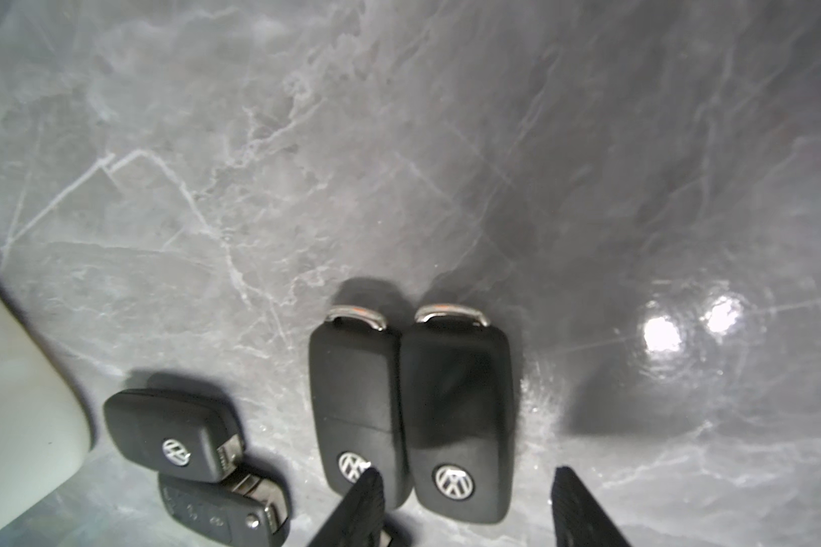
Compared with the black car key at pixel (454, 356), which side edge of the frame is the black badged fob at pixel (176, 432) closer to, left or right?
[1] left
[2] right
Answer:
1
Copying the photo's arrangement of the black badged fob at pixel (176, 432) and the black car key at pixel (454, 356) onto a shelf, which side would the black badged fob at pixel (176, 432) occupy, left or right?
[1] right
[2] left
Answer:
2
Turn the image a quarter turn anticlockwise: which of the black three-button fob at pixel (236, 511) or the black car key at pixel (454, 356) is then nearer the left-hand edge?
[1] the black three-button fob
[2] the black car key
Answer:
2
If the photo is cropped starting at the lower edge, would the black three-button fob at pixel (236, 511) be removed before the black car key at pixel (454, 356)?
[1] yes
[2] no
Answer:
1
